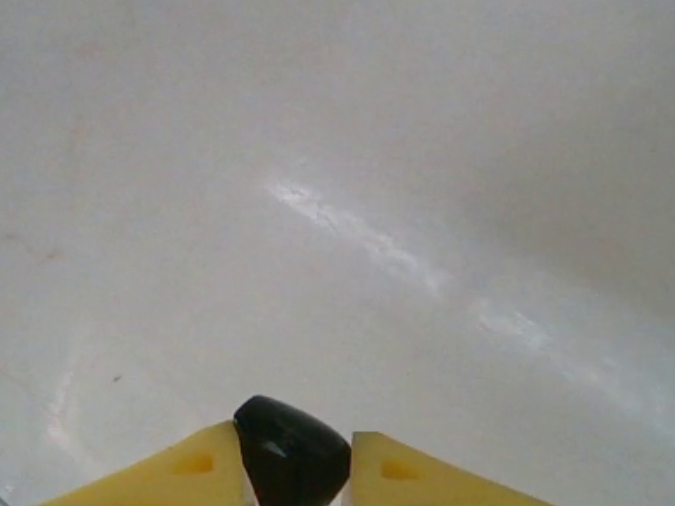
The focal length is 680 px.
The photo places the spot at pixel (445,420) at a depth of 5.6 inches.
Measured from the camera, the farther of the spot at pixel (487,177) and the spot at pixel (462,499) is the spot at pixel (487,177).
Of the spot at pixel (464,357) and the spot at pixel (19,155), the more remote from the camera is the spot at pixel (19,155).
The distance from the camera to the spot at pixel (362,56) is 5.0 inches.
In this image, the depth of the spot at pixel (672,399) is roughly 4.8 inches.
